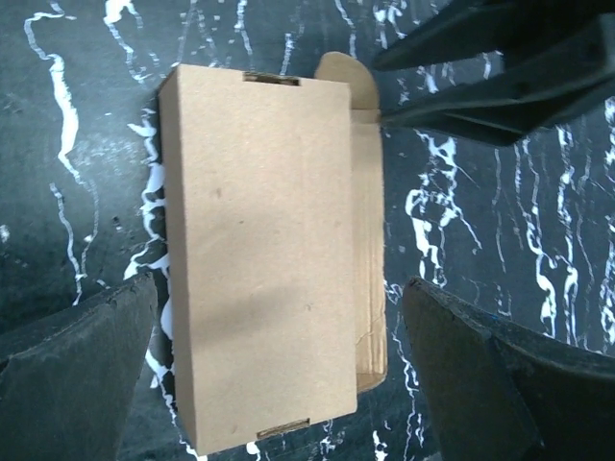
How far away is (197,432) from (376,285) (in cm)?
14.5

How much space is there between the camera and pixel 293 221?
20.8cm

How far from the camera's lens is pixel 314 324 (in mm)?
217

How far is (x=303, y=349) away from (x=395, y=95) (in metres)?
0.194

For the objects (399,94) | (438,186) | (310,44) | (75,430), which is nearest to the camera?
(75,430)

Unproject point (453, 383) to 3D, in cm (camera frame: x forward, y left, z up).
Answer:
(10.7, -3.7, -3.9)

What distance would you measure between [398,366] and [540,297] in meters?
0.178

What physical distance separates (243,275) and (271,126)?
73 millimetres

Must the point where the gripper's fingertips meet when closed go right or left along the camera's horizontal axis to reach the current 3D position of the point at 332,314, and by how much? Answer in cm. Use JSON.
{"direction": "right", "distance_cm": 2.3}

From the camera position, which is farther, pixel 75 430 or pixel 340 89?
pixel 340 89

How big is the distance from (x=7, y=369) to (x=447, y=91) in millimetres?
223

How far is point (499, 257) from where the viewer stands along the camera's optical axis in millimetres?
368

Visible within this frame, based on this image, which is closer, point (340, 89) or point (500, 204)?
point (340, 89)

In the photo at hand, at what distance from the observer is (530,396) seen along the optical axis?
7.4cm

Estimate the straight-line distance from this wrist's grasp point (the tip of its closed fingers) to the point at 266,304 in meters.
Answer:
0.058

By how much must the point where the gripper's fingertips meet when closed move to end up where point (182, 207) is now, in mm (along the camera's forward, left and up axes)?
(36, 46, 29)

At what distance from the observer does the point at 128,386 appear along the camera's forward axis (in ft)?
0.394

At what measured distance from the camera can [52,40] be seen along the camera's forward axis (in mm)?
196

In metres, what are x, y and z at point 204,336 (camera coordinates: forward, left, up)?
(0.188, 0.048, -0.049)

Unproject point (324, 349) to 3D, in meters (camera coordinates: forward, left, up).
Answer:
(0.220, -0.009, -0.063)

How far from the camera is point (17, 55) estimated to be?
0.189 metres

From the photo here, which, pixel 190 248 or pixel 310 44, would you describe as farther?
pixel 310 44

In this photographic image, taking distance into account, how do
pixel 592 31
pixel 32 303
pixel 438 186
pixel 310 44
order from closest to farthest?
pixel 592 31 → pixel 32 303 → pixel 310 44 → pixel 438 186

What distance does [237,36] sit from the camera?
0.243m

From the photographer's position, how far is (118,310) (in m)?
0.113

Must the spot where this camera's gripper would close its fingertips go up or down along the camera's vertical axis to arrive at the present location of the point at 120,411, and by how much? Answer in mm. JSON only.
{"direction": "down", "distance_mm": 32}

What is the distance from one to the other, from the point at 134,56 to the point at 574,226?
1.387 feet
